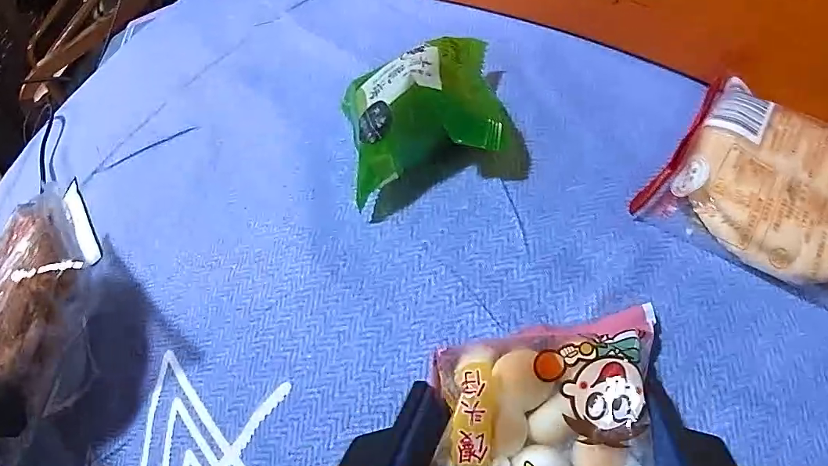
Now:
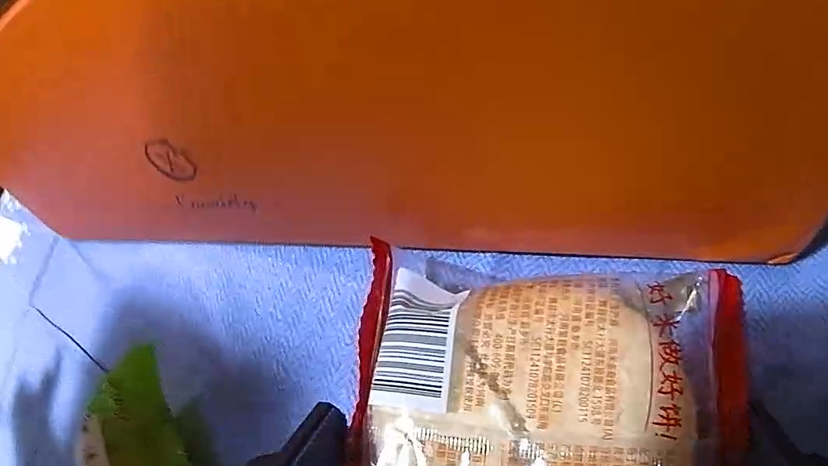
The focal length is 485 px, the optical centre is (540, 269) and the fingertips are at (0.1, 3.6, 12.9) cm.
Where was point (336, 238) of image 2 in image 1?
[659, 55]
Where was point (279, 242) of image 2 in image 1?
[601, 42]
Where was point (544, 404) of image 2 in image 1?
[811, 168]
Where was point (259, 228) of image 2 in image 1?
[595, 23]
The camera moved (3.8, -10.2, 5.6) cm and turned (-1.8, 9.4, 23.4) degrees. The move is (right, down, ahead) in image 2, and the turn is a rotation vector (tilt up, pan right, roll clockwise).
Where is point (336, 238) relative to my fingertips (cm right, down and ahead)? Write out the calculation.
Same point in image 1: (659, 55)
Lens distortion: too large to triangulate
Depth by eye: about 14.1 cm
Right of the camera: about -6.3 cm
Down from the camera: about -1.0 cm
Offset = (right, down, depth) - fingertips = (-6.3, -1.0, 14.1) - (0.1, 3.6, 12.9) = (-6.4, -4.6, 1.2) cm
Between the fingers? no
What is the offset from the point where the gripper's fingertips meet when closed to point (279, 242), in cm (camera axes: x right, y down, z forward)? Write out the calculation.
Same point in image 1: (601, 42)
Lens distortion: too large to triangulate
Depth by eye: about 14.7 cm
Right of the camera: about -8.8 cm
Down from the camera: about -0.9 cm
Offset = (right, down, depth) - fingertips = (-8.8, -0.9, 14.7) - (0.1, 3.6, 12.9) = (-8.9, -4.5, 1.8) cm
Between the fingers? no
